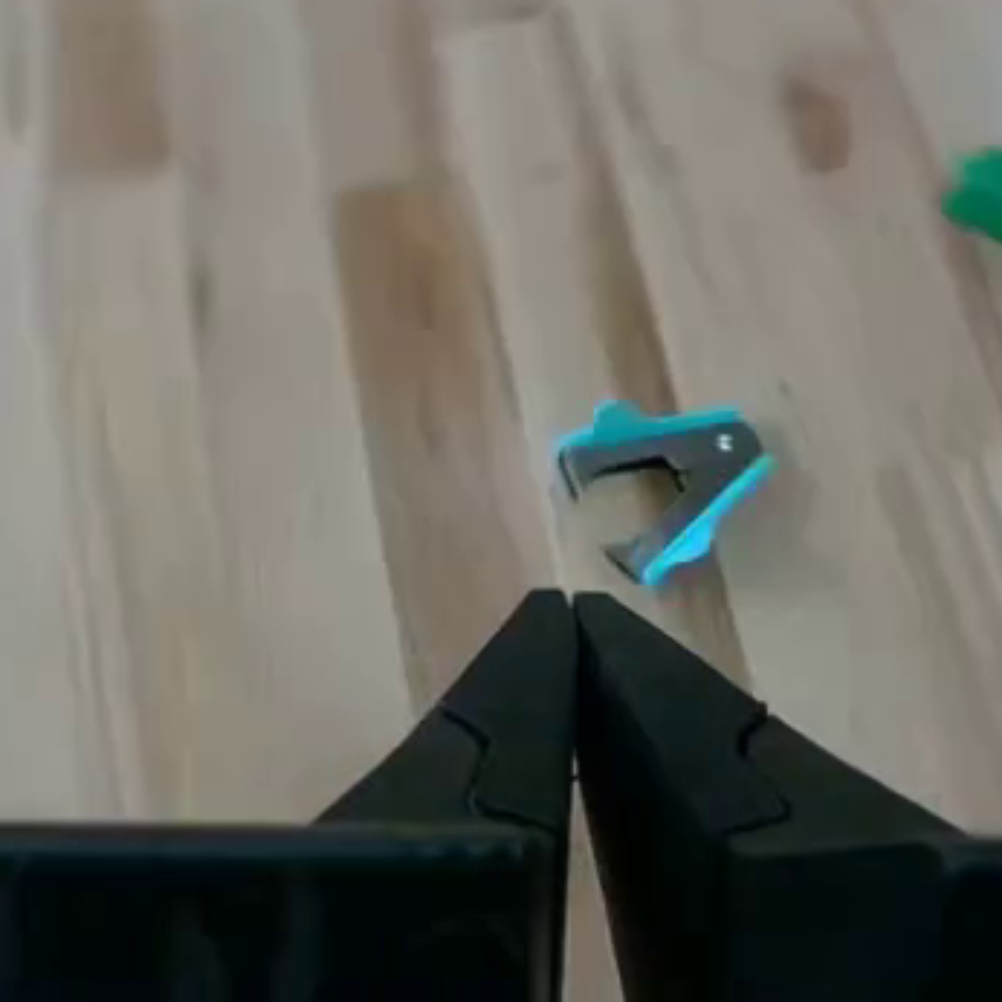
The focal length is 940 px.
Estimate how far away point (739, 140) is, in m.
0.29
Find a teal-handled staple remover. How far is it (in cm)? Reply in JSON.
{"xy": [699, 447], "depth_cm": 24.8}
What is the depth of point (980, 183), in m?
0.27
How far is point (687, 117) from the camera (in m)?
0.29
